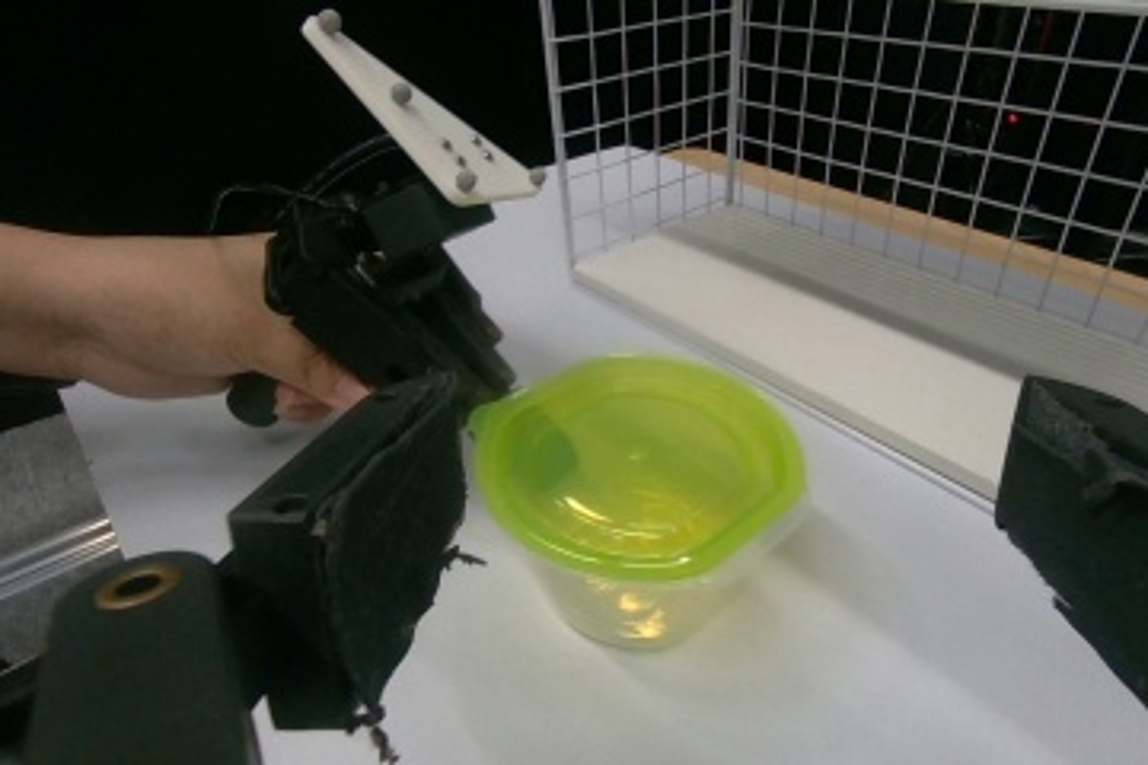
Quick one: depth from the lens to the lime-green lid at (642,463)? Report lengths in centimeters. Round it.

Approx. 24 centimeters

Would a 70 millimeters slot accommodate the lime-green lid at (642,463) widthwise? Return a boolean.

False

